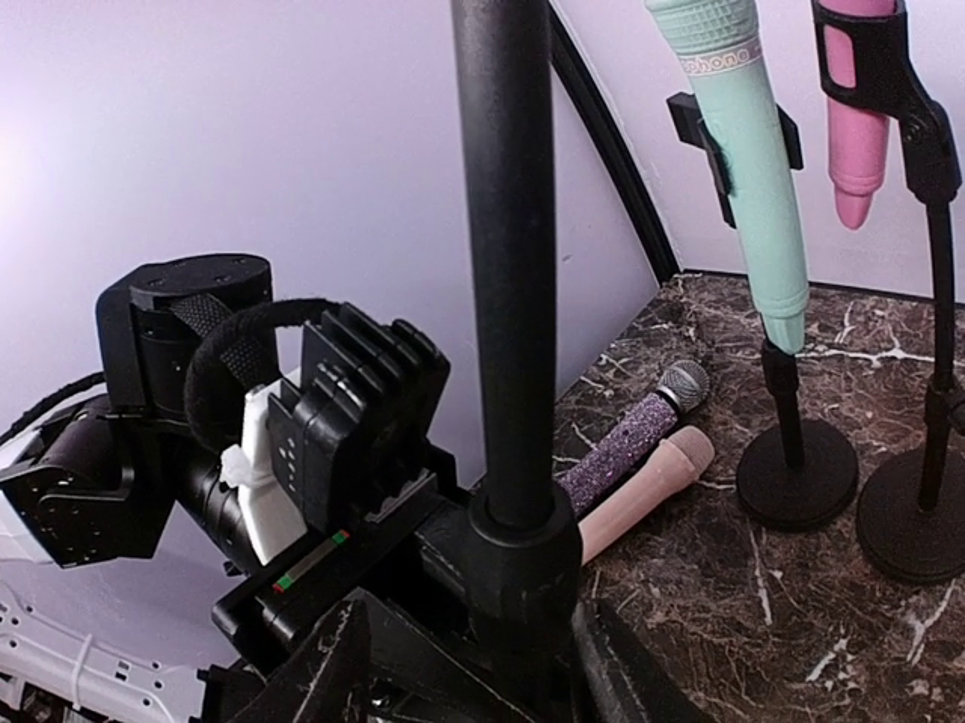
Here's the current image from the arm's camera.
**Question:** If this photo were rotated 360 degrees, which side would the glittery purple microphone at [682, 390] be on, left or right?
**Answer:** right

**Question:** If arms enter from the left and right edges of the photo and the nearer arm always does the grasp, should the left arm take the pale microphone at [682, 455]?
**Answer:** no

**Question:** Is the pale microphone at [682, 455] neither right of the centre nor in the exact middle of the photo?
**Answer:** no

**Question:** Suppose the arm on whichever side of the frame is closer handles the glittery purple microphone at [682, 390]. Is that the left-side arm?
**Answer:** no

